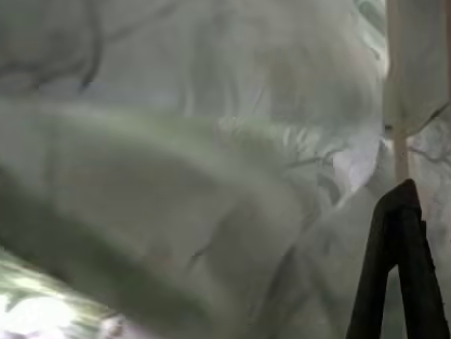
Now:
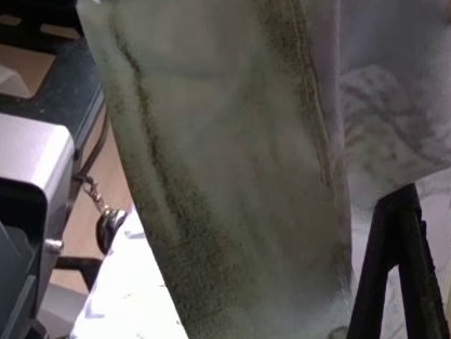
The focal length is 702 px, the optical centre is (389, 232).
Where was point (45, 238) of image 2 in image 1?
out of view
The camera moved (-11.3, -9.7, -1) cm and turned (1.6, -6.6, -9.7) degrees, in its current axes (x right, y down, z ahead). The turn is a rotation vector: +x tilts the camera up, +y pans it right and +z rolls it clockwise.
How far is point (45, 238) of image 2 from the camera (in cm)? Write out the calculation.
Same point in image 1: out of view, so can't triangulate
Depth by eye ~ 48.7 cm
